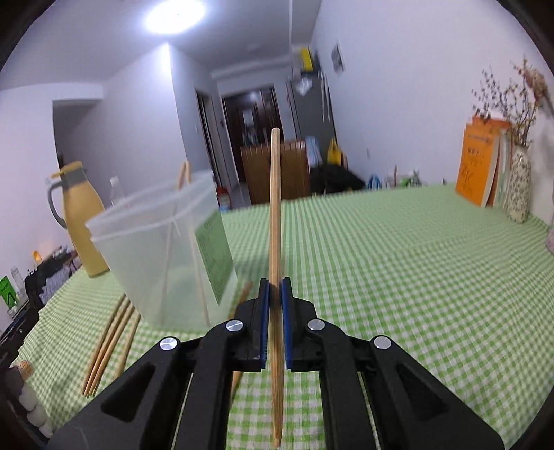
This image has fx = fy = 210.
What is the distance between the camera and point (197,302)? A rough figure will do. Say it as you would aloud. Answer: Twenty-two centimetres.
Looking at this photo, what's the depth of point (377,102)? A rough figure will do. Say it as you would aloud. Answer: One hundred twenty-three centimetres.
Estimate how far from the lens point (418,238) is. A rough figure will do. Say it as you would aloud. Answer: Thirty-four centimetres.
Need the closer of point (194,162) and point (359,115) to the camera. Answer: Point (359,115).
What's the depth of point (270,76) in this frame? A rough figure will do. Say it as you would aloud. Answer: Three hundred eighty-one centimetres.
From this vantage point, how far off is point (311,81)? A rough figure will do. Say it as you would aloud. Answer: Two hundred forty-four centimetres.
